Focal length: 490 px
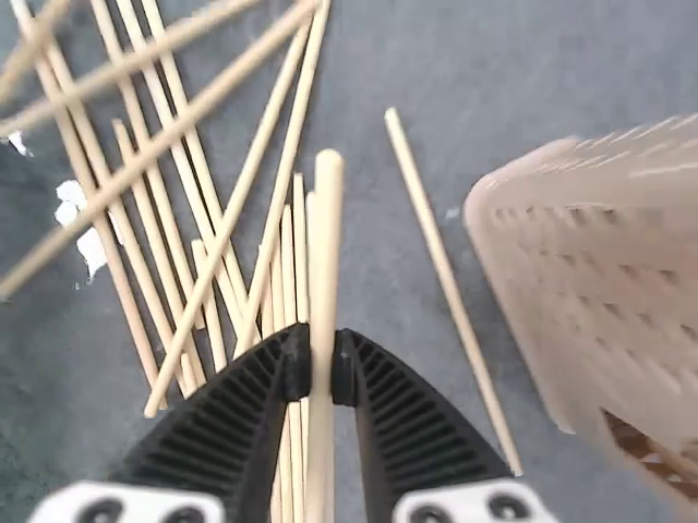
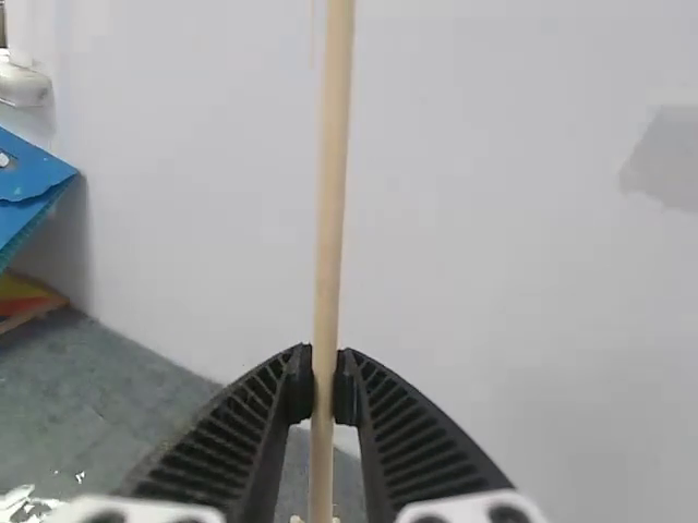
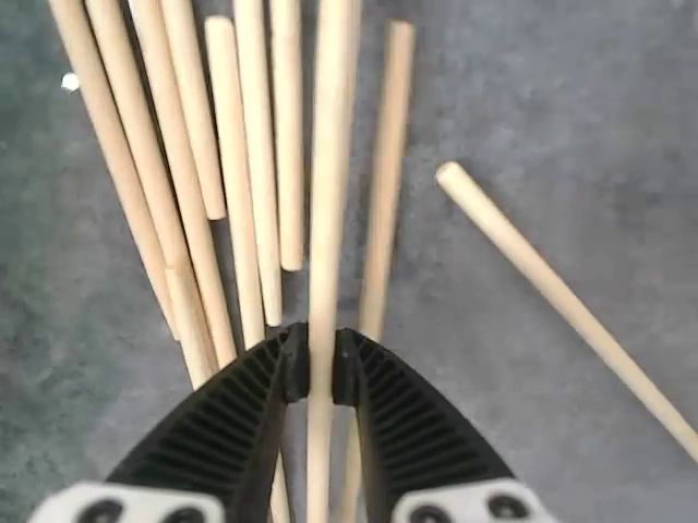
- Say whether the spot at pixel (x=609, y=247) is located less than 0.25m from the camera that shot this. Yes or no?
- yes
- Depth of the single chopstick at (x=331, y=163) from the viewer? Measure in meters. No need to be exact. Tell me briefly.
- Looks like 0.10m.
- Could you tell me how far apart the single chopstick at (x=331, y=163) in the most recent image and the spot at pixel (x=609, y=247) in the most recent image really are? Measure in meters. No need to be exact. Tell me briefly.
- I get 0.08m.
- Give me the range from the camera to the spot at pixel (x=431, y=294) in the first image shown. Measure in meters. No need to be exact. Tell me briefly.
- Roughly 0.25m.
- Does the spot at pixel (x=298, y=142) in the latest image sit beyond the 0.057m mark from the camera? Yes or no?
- yes
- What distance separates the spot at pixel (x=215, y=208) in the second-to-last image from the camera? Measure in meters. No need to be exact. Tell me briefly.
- The camera is 0.44m from the spot at pixel (x=215, y=208) in the second-to-last image.
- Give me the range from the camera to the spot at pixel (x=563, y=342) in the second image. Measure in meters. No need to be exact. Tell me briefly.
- Depth: 0.36m.
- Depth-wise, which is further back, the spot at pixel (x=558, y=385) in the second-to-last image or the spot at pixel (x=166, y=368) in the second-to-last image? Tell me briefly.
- The spot at pixel (x=166, y=368) in the second-to-last image is further away.
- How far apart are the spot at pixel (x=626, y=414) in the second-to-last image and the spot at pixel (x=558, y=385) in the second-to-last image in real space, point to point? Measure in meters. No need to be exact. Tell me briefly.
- Best guess: 0.05m.
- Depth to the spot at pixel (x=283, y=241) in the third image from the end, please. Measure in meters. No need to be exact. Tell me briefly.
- Maybe 0.24m.
